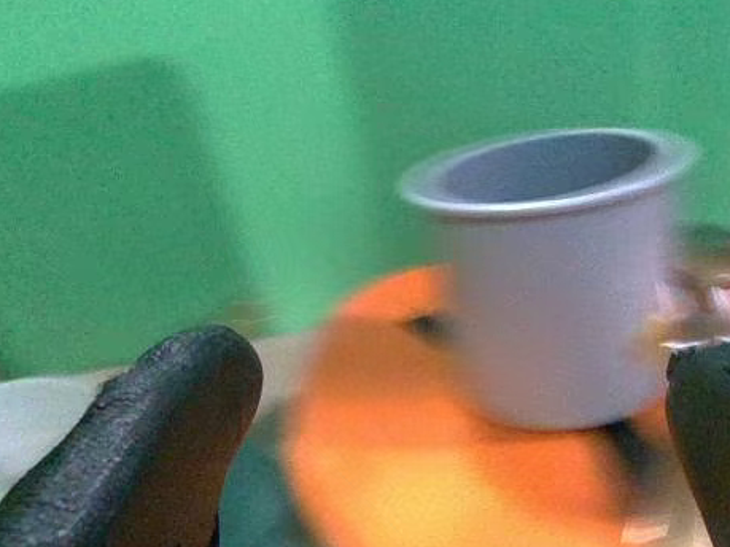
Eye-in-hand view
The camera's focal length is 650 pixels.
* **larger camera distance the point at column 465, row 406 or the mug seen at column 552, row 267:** The point at column 465, row 406.
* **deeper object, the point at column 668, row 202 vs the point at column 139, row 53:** The point at column 139, row 53.
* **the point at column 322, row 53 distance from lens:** 0.332m.
